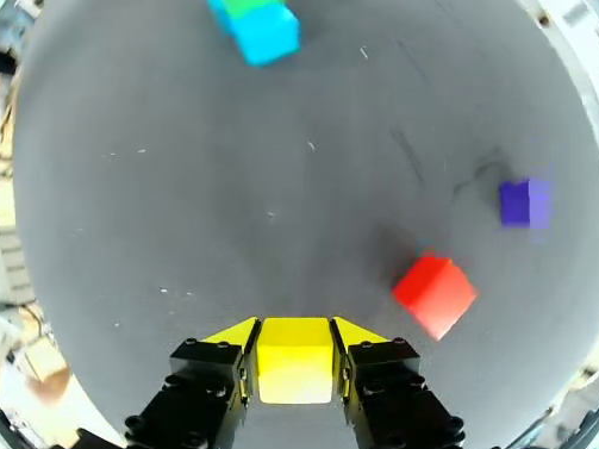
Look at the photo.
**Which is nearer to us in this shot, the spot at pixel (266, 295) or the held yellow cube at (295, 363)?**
the held yellow cube at (295, 363)

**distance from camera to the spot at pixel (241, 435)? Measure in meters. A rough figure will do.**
~0.14 m

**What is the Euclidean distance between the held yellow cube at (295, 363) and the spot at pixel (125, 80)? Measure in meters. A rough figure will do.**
~0.21 m

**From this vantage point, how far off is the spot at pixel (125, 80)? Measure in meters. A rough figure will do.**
~0.13 m

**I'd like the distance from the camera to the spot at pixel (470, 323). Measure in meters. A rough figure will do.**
~0.14 m

